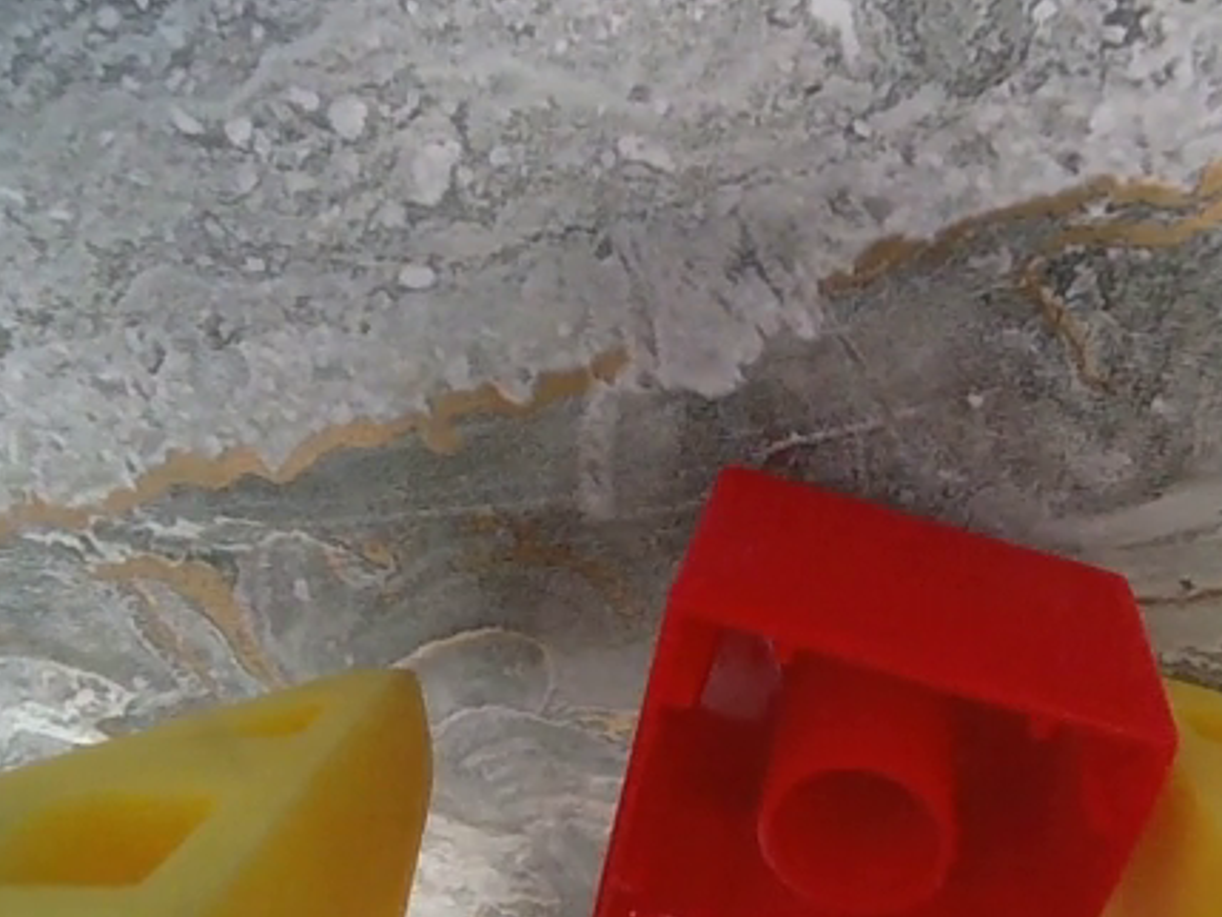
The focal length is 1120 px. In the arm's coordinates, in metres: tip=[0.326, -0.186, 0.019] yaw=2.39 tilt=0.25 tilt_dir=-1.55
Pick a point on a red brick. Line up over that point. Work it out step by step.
Red brick: at (875, 767)
Going straight down, the gripper lands at: (747, 732)
Error right in the image ≈ 0.011 m
Error up in the image ≈ 0.014 m (measured in the arm's xy plane; from this camera angle, the point appears below the landing spot)
Image right, in the arm's axes = (cos(yaw), sin(yaw)) = (cos(2.39), sin(2.39)) = (-0.731, 0.683)
Image up, in the arm's axes = (-sin(yaw), cos(yaw)) = (-0.683, -0.731)
Move = error right × image right + error up × image up = 0.011 × (-0.731, 0.683) + 0.014 × (-0.683, -0.731) = (-0.018, -0.003) m
Target = tip + move = (0.326, -0.186) + (-0.018, -0.003) = (0.308, -0.189) m
Length of the move = √((-0.018)² + (-0.003)²) = 0.018 m
Lined up before the move (within 0.02 m)? 0.018 < 0.02, so yes
